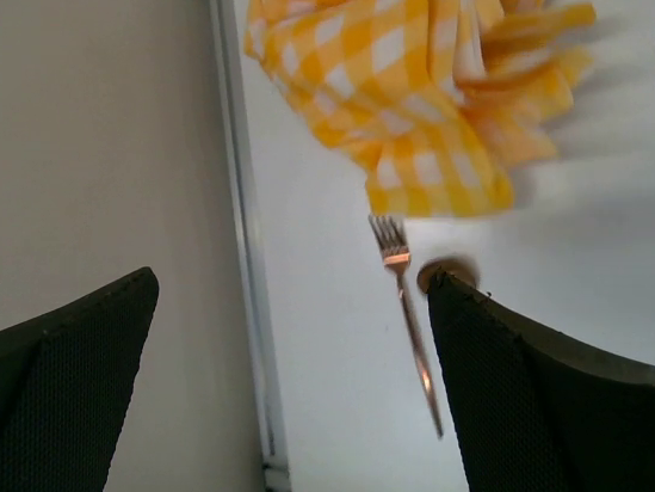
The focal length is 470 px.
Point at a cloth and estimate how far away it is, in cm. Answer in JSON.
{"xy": [407, 41], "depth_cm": 27.9}
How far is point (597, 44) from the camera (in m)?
0.345
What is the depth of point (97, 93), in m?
0.434
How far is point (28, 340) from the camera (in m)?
0.087
